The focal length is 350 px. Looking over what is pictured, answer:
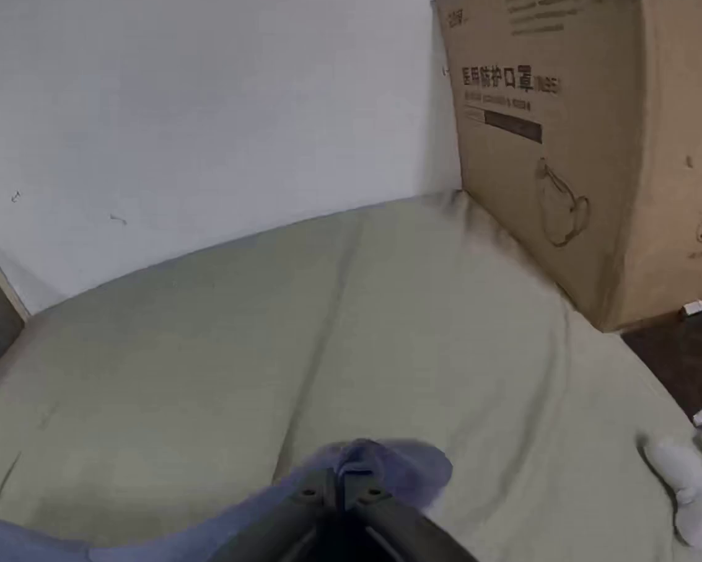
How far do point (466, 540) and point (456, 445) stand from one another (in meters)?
0.093

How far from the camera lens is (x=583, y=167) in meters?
0.368

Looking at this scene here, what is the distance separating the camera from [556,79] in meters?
0.362

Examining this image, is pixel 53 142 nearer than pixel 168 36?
No

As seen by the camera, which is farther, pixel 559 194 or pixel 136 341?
pixel 136 341

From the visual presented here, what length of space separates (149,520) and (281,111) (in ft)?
2.695

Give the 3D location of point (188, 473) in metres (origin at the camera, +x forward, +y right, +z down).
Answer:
(0.317, -0.178, 0.206)

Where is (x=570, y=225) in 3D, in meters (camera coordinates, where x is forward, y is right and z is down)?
(0.426, 0.302, -0.085)

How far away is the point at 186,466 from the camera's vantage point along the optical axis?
0.324 metres

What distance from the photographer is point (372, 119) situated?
79.9 centimetres

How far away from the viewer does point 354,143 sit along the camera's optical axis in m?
0.826

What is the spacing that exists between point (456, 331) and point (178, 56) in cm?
83.3

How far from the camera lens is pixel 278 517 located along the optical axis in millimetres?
72

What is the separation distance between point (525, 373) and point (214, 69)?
855mm

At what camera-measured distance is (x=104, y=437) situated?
0.379 meters

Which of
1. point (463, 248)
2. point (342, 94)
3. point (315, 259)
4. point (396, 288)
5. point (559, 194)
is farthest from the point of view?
point (342, 94)

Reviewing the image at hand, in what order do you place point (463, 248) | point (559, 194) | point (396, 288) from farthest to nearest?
point (463, 248) > point (396, 288) > point (559, 194)

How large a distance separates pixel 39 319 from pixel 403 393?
1195 millimetres

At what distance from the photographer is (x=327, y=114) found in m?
0.783

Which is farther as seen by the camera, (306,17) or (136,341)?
(306,17)

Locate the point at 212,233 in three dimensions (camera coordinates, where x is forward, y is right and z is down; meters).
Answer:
(0.903, -0.371, -0.136)

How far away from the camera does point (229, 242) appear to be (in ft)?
2.916

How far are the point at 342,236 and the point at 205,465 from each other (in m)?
0.534
